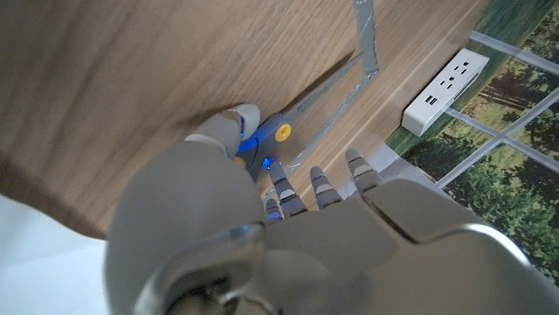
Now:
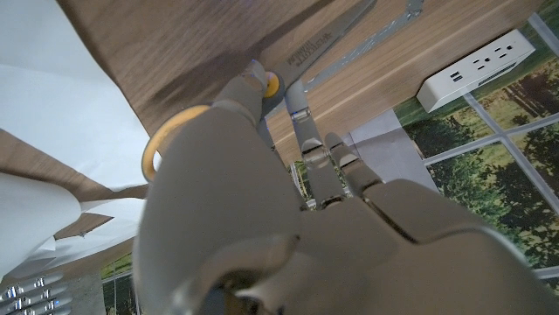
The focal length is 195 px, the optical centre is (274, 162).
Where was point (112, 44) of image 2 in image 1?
[98, 208]
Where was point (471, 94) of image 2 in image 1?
[451, 108]
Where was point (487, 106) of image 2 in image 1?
[472, 114]
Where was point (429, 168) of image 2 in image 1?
[446, 190]
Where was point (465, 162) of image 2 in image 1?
[479, 173]
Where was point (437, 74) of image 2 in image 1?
[412, 103]
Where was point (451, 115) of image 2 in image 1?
[442, 132]
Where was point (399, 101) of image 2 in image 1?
[388, 134]
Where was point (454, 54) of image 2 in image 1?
[420, 83]
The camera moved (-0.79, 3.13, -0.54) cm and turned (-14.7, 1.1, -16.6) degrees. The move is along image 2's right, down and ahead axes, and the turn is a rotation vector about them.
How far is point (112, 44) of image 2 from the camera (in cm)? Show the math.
Match in image 1: (98, 208)
Lens distortion: small, but non-square pixels can throw off triangulation
Depth by eye ≈ 12.2 cm
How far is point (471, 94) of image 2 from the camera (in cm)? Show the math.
Match in image 1: (451, 108)
Lens distortion: small, but non-square pixels can throw off triangulation
Depth by eye ≈ 39.5 cm
